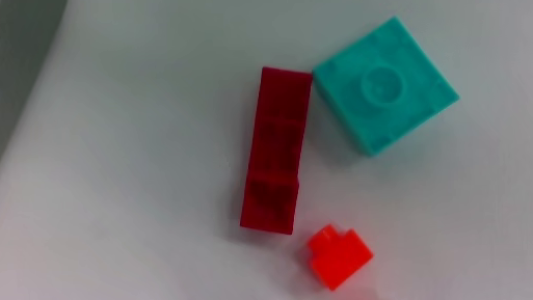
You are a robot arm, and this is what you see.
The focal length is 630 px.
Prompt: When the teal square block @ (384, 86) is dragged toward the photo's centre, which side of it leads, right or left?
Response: Left

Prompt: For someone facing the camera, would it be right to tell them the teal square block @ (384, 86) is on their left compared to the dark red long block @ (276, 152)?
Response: Yes

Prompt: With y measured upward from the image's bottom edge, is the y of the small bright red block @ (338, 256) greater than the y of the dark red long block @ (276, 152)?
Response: No

